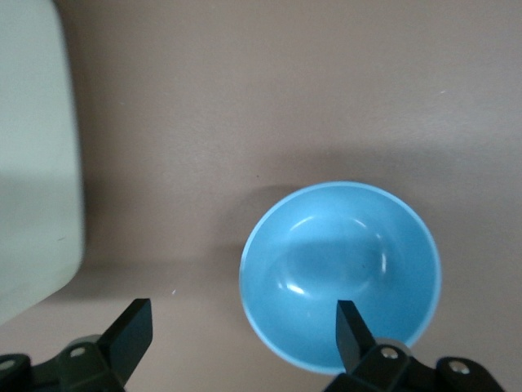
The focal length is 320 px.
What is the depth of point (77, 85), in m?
0.251
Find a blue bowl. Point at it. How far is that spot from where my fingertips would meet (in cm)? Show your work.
Where the fingertips would meet: pixel (243, 319), depth ≈ 16.4 cm
Blue bowl: pixel (336, 241), depth ≈ 25.1 cm
Ahead = object depth - fingertip depth = 25.1 - 16.4 = 8.7 cm
Right of the fingertips ≈ 6.8 cm
Down from the fingertips ≈ -2.9 cm
Total distance = √(ahead² + right² + down²) = √(8.7² + 6.8² + (-2.9)²) = 11.4 cm
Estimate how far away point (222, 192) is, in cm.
25.9
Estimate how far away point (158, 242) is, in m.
0.265
